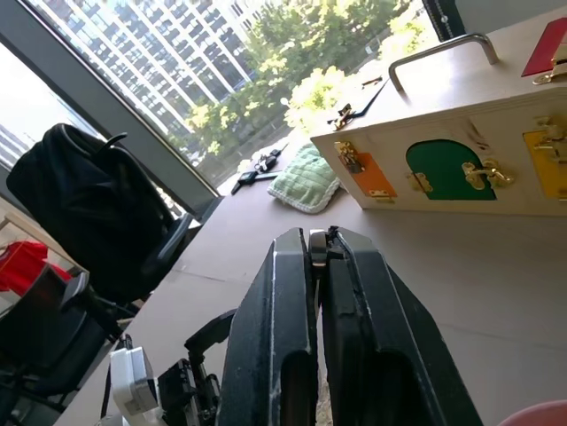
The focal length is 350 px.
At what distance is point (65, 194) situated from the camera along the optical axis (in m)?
0.912

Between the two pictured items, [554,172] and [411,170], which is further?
[411,170]

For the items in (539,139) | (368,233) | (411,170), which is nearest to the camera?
(539,139)

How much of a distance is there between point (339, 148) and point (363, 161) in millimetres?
31

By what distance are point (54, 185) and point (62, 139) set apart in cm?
12.6

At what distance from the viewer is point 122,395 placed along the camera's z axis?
26.4cm

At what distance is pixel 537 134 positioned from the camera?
250 mm

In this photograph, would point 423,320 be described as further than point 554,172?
No

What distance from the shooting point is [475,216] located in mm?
354

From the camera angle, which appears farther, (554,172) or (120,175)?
(120,175)

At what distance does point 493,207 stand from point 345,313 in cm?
32.8

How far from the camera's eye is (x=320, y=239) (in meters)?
0.089

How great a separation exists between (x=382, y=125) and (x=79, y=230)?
88.9 centimetres

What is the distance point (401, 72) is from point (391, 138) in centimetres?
8.6

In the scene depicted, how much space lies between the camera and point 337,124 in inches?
15.05

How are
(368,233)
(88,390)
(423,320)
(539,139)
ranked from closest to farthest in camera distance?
(423,320) → (539,139) → (368,233) → (88,390)

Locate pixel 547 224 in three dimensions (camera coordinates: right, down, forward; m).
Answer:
(0.235, 0.008, 0.304)

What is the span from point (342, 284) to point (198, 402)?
281mm

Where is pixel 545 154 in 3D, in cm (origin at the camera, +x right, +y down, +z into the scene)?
(19.8, -4.5, 25.8)

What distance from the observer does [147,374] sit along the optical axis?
278 mm

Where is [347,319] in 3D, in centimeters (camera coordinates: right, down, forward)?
(1.3, 1.9, 6.5)

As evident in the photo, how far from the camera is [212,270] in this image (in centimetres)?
63.5

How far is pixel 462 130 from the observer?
0.935 feet
